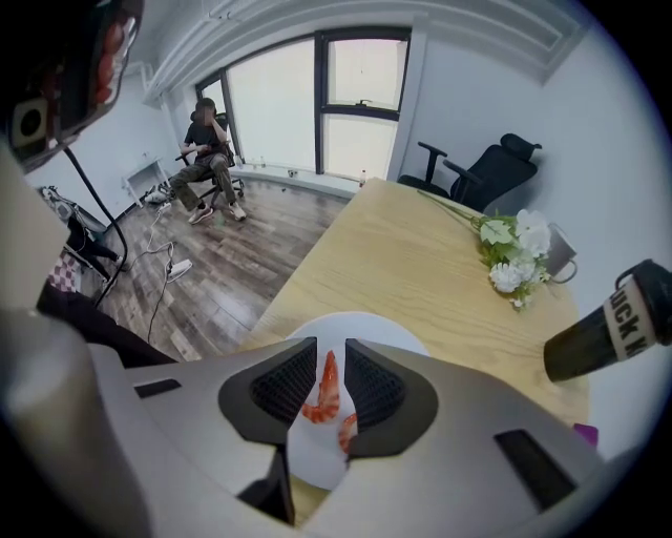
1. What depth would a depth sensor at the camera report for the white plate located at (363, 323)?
around 0.15 m
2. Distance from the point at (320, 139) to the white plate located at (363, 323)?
around 2.18 m
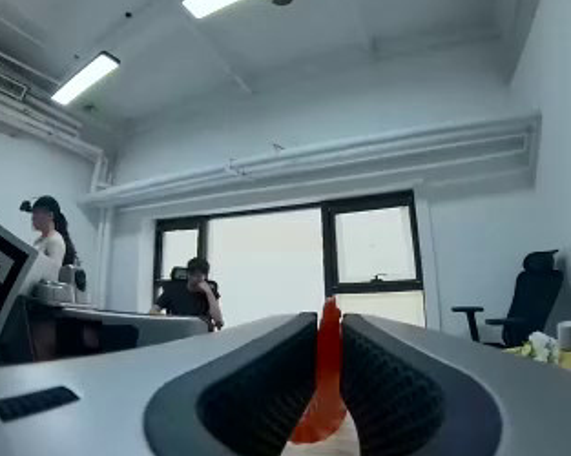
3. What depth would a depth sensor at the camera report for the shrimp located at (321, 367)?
around 0.11 m
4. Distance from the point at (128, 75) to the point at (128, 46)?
around 0.64 m
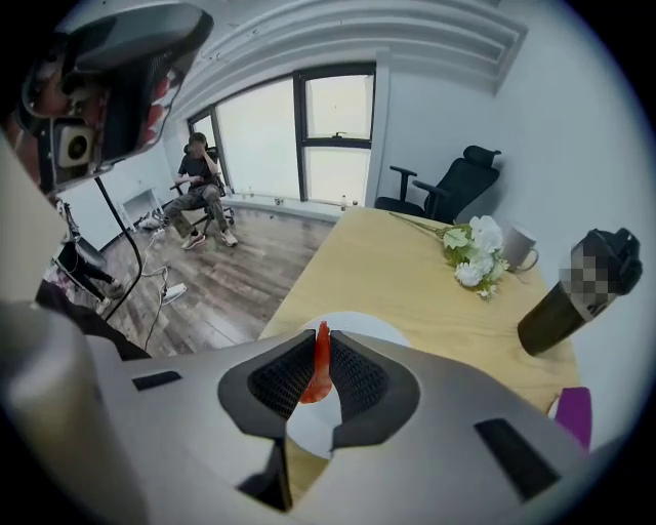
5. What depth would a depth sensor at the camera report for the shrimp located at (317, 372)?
around 0.10 m
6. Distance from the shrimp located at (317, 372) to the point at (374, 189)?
around 1.71 m
